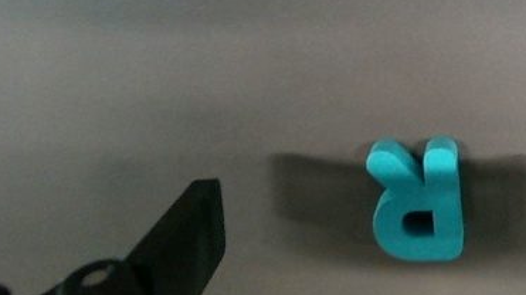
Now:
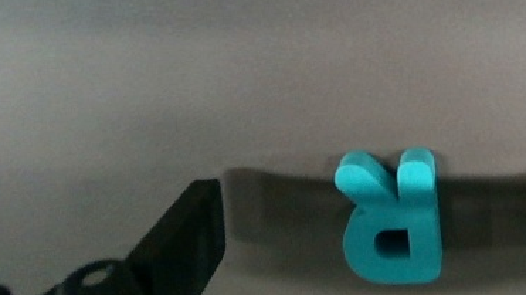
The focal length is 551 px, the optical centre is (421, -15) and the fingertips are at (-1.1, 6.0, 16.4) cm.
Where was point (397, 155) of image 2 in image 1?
[423, 143]
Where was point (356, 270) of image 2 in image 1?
[385, 248]
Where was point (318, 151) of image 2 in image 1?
[349, 139]
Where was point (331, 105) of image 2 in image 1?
[362, 97]
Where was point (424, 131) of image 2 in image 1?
[448, 121]
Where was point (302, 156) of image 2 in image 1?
[335, 144]
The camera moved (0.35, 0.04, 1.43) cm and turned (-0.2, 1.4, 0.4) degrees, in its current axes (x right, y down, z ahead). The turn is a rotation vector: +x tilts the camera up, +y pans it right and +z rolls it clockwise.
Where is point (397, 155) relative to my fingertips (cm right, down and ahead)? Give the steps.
Same point in image 1: (423, 143)
Lens distortion: small
With the camera's turn undone = (423, 143) rotated by (0.2, -1.4, -0.4) degrees = (411, 141)
Shift in x = 411 - 397 = 14 px
Pixels from centre = 411 - 421 = -10 px
Depth = (focal length × move right - pixels from centre × move ahead) / shift = (551 × 0.35 - (-10) × 1.43) / 14 = (192.85 - (-14.3)) / 14 = 207.15 / 14 = 14.8 cm
Right of the camera = (x - centre x) × depth / focal length = (397 - 421) × 14.8 / 551 = -0.6 cm
Down from the camera = (y - centre y) × depth / focal length = (155 - (-15)) × 14.8 / 551 = 4.6 cm
Offset = (right, down, depth) - fingertips = (-0.6, 4.6, 14.8) - (-1.1, 6.0, 16.4) = (0.5, -1.4, -1.6) cm
Would the fingertips close on that exact spot? maybe
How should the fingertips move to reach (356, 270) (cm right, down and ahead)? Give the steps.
Same point in image 1: (385, 248)
Lens distortion: small
With the camera's turn undone = (385, 248) rotated by (0.2, -1.4, -0.4) degrees = (373, 246)
Shift in y = 246 - 270 = -24 px
Pixels from centre = 246 - (-15) = 261 px
Depth = (focal length × move down - pixels from centre × move ahead) / shift = (551 × 0.04 - 261 × 1.43) / (-24) = (22.04 - 373.23) / (-24) = -351.19 / (-24) = 14.6 cm
Right of the camera = (x - centre x) × depth / focal length = (356 - 421) × 14.6 / 551 = -1.7 cm
Down from the camera = (y - centre y) × depth / focal length = (270 - (-15)) × 14.6 / 551 = 7.6 cm
Offset = (right, down, depth) - fingertips = (-1.7, 7.6, 14.6) - (-1.1, 6.0, 16.4) = (-0.6, 1.6, -1.8) cm
Would the fingertips close on that exact spot? maybe
